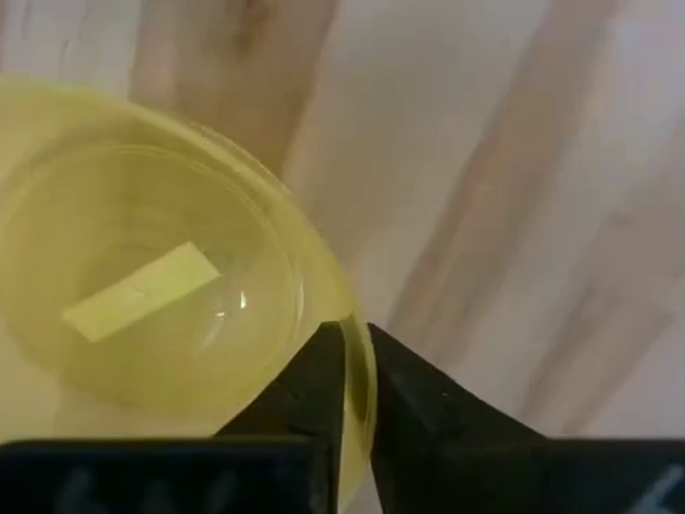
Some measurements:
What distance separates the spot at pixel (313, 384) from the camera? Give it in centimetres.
7.3cm.
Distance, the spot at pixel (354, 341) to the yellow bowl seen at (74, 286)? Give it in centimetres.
8.3cm.
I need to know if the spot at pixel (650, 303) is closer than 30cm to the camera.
Yep.
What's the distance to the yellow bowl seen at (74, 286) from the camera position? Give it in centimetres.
12.4cm.
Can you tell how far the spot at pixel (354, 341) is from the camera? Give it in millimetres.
95mm.
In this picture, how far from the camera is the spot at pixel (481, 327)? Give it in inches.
6.2in.
